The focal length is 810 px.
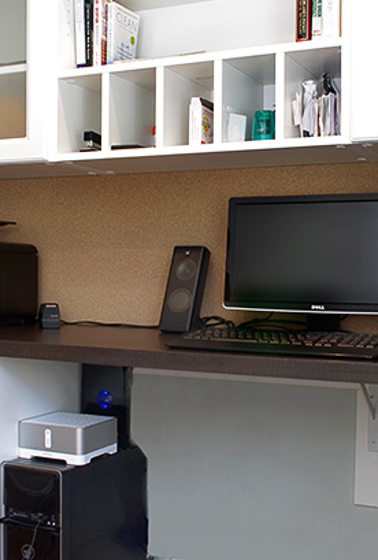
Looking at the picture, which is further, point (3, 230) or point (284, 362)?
point (3, 230)

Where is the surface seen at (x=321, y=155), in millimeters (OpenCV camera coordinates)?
(353, -334, 2158)

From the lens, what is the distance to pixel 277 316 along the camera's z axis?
7.74ft

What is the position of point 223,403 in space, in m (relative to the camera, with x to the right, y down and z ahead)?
(0.10, 0.37, 2.45)

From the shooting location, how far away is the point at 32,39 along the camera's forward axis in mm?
2279

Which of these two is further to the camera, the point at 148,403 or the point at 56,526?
the point at 148,403

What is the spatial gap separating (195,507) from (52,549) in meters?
0.57

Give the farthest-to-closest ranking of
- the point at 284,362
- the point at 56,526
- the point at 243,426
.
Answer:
the point at 243,426
the point at 56,526
the point at 284,362

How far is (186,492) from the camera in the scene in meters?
2.52

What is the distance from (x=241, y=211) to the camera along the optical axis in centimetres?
230

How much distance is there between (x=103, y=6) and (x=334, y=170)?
0.82 meters

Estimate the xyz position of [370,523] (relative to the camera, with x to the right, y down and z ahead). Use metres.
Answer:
(0.49, 0.66, 2.28)

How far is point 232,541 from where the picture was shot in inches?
96.9

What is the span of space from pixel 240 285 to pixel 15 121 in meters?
0.82

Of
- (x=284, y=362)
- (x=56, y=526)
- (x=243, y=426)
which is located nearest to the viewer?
(x=284, y=362)

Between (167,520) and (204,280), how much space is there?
0.76 meters

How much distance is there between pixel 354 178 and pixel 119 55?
2.51ft

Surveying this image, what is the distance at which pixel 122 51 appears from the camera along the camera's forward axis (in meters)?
2.34

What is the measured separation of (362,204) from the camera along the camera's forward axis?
215 centimetres

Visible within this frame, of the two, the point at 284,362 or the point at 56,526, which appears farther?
the point at 56,526

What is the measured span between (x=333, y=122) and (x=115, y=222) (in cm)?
87

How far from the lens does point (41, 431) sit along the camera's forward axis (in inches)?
85.3

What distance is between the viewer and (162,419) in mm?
2532
